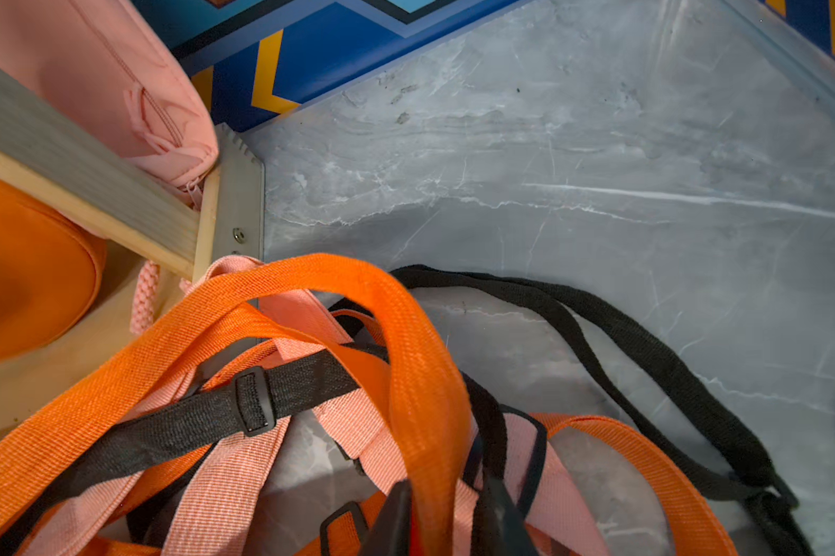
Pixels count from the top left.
Is the black buckle @ (255, 370) positioned less than 10 in from the arm's fingertips? Answer in JSON.
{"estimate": true}
